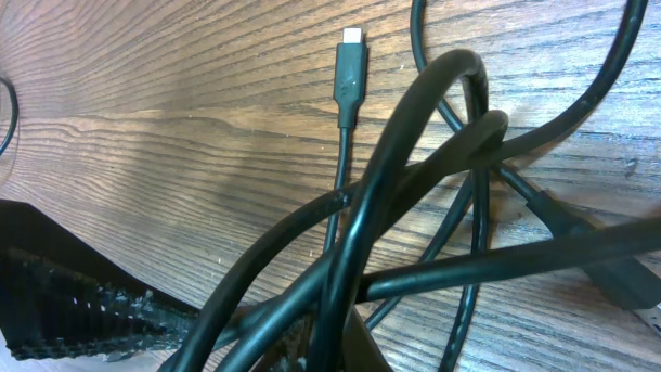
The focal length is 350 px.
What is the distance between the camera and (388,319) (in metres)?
0.138

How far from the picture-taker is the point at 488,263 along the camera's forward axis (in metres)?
0.070

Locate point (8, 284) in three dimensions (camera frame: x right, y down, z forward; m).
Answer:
(-0.099, 0.030, 0.108)

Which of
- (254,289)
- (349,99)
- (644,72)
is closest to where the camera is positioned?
(644,72)

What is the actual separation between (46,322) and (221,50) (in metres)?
0.149

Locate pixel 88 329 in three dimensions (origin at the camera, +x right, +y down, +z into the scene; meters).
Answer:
(-0.085, 0.050, 0.124)

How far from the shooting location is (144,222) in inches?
9.49

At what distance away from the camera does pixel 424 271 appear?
2.84 inches

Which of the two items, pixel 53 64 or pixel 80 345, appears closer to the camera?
pixel 80 345

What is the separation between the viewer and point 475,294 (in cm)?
11.9

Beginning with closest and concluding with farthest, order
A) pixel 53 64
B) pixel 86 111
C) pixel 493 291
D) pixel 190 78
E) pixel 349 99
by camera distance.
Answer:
pixel 493 291 → pixel 349 99 → pixel 190 78 → pixel 86 111 → pixel 53 64

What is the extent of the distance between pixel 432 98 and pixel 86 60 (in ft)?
1.107

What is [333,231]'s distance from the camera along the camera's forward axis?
0.494ft

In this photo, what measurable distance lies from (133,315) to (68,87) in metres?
0.294

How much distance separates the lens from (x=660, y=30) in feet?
0.306

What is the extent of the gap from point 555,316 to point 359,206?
8.7 centimetres

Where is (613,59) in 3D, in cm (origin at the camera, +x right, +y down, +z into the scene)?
(8.0, -3.6, 9.8)

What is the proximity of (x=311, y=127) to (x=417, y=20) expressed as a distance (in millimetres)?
62

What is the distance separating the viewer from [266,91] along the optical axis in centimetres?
17.6

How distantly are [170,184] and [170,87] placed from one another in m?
0.063

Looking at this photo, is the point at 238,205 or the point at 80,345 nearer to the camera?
the point at 80,345

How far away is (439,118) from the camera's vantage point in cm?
12.7

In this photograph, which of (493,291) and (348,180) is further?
(348,180)
